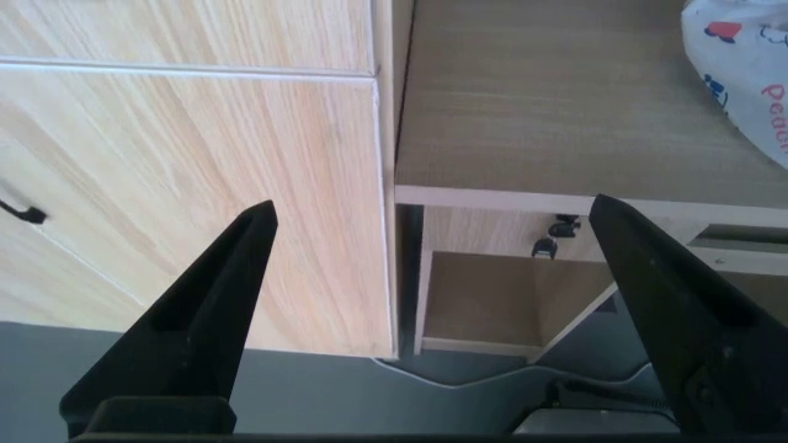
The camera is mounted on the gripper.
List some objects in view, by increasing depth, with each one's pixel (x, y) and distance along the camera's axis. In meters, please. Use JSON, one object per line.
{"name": "wooden drawer unit", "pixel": [287, 35], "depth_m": 0.263}
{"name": "light wooden cabinet", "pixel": [140, 129], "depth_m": 0.347}
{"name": "white printed plastic bag", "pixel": [739, 48], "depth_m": 0.370}
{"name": "light wooden cabinet", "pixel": [517, 115], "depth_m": 0.425}
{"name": "wooden drawer unit", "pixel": [482, 288], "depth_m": 0.970}

